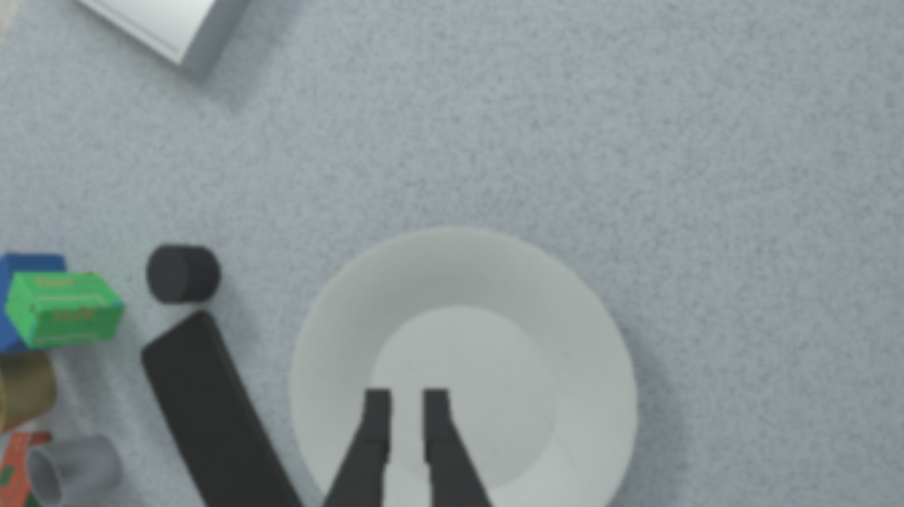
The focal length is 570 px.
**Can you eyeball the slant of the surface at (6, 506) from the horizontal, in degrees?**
40

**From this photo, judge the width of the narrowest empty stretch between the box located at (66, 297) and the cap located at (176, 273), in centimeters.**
5.4

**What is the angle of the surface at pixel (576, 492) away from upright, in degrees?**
60

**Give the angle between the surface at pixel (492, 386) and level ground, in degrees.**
0

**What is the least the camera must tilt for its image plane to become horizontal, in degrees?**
17

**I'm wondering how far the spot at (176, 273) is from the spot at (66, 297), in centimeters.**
8.8

